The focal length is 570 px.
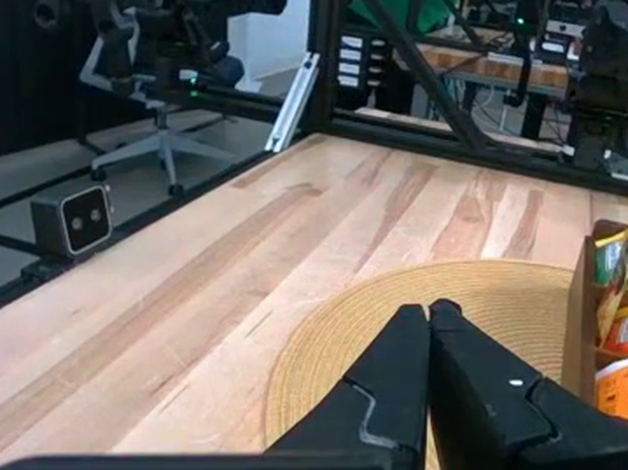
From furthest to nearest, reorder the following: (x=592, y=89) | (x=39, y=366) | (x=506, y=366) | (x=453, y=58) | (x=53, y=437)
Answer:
(x=453, y=58) > (x=592, y=89) > (x=39, y=366) > (x=53, y=437) > (x=506, y=366)

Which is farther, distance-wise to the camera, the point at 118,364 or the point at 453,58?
the point at 453,58

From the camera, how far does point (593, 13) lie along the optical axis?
0.503 meters

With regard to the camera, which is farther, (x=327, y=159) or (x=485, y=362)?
(x=327, y=159)

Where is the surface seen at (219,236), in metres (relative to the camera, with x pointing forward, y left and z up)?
(0.500, 0.078, -0.002)

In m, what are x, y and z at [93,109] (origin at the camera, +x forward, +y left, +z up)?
(2.914, 1.054, 0.609)

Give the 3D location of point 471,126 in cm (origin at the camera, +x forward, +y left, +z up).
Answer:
(72.9, -20.6, 14.2)

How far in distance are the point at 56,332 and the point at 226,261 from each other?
135 millimetres

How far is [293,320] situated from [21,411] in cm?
16.2

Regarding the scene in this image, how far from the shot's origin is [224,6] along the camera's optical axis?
79.9 cm

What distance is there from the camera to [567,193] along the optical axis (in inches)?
25.51

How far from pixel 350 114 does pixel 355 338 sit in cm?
49.4

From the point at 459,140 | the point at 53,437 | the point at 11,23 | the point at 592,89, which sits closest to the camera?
the point at 53,437

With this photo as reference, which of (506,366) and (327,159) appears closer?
(506,366)

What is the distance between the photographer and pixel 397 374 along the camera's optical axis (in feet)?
0.246

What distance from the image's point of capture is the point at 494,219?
1.872ft

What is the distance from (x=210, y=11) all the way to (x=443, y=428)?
772 millimetres

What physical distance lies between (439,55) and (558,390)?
1375 mm

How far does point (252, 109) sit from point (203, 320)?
466 mm

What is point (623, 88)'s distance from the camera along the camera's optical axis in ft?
2.055

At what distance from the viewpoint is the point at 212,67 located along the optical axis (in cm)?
78.8

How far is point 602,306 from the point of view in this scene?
329 mm

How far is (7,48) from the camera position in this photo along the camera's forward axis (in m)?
2.507
